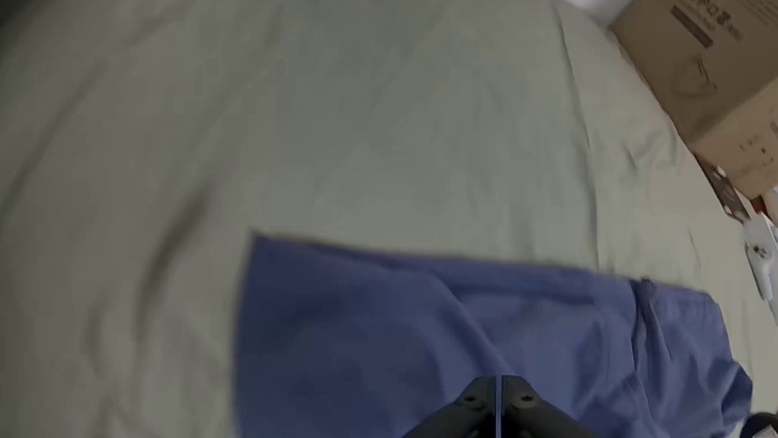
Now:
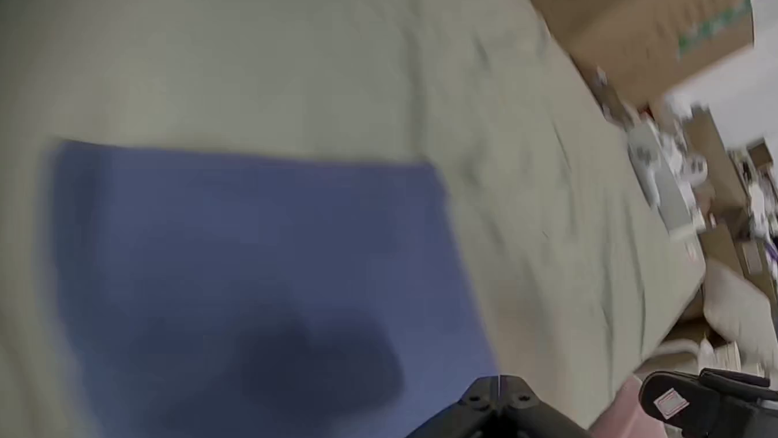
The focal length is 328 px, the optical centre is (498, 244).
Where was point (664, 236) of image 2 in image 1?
[773, 329]
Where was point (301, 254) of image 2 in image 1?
[518, 331]
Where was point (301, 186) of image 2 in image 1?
[518, 276]
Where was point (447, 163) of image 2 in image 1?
[615, 264]
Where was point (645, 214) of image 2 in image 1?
[758, 308]
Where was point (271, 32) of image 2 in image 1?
[477, 134]
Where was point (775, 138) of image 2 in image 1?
out of view
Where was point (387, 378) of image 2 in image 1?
out of view
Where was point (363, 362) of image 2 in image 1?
hidden
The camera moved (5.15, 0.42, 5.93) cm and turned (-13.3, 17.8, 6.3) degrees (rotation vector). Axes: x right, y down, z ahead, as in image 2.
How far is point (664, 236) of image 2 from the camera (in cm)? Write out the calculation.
In image 1: (773, 329)
Lens distortion: too large to triangulate
Estimated depth: about 64.1 cm
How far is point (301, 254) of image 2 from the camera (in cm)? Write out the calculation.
In image 1: (518, 331)
Lens distortion: too large to triangulate
Estimated depth: about 14.7 cm
